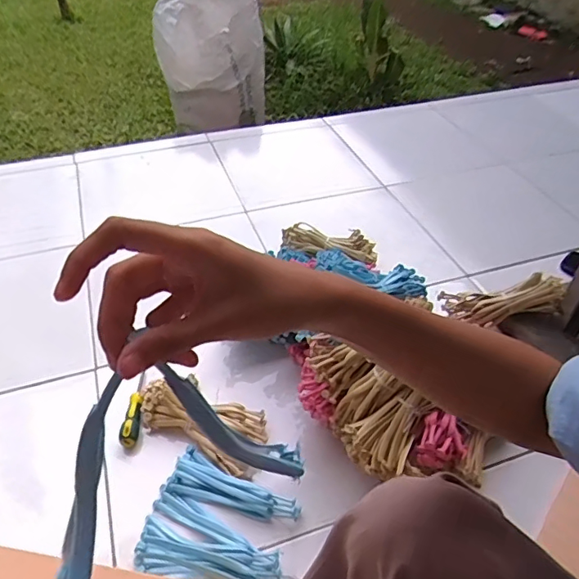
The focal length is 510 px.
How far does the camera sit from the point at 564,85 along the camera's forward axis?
5.560 feet

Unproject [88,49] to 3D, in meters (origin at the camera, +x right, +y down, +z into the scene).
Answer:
(-0.990, -1.183, 2.515)

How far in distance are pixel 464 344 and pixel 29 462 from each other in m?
0.90

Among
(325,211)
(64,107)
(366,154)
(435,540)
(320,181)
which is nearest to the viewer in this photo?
(435,540)

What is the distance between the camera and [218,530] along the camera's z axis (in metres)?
0.71

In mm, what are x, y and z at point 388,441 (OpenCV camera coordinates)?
(135, 207, 697)

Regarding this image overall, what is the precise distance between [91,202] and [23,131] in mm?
973

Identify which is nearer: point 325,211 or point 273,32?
point 325,211

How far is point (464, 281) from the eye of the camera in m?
1.09

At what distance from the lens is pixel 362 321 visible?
0.948 ft

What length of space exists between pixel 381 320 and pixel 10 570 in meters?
0.42

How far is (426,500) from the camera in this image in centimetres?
35.1

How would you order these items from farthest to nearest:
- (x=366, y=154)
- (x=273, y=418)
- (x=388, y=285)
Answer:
(x=366, y=154) → (x=273, y=418) → (x=388, y=285)

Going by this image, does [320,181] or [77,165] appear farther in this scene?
[320,181]

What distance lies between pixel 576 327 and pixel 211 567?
0.71 m

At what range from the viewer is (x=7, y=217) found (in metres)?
1.23

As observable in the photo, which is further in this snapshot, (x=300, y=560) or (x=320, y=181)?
(x=320, y=181)

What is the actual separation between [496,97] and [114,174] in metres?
1.19

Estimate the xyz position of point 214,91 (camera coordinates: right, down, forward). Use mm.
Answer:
(-246, -652, 1678)

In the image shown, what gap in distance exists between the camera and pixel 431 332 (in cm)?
30.9

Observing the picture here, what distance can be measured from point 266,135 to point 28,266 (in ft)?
2.70

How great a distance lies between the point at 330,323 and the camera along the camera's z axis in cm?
28.5

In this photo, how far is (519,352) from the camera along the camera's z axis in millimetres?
339
